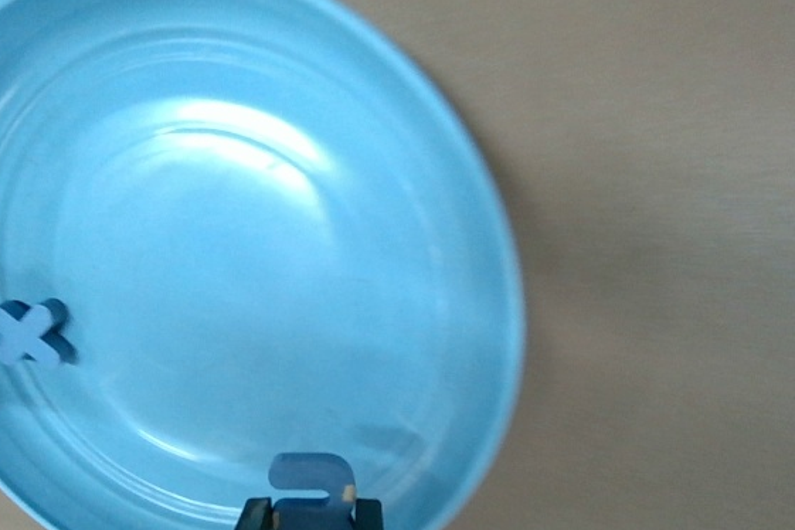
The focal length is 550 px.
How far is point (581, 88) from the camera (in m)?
0.146
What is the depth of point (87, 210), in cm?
18.0
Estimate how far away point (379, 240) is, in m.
0.163
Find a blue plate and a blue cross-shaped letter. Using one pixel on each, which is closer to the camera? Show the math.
Blue plate: pixel (455, 210), depth: about 14.5 cm
Blue cross-shaped letter: pixel (29, 333), depth: about 19.4 cm
Depths: 14.5 < 19.4
Closer: blue plate
